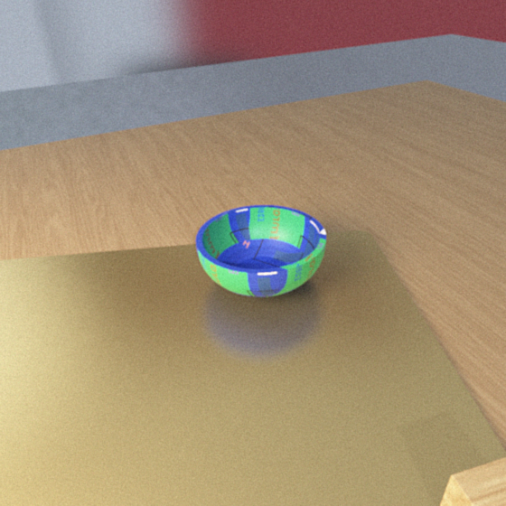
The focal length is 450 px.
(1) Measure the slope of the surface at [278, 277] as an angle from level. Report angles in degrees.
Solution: 86 degrees
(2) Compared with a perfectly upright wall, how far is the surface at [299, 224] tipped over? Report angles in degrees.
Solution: 8 degrees
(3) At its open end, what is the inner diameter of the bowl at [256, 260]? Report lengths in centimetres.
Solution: 9.0 cm
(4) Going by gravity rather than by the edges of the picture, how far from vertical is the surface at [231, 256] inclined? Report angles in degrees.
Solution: 50 degrees
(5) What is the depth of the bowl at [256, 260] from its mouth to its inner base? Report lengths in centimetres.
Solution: 3.7 cm
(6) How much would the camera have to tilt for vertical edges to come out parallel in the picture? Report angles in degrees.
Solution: 34 degrees
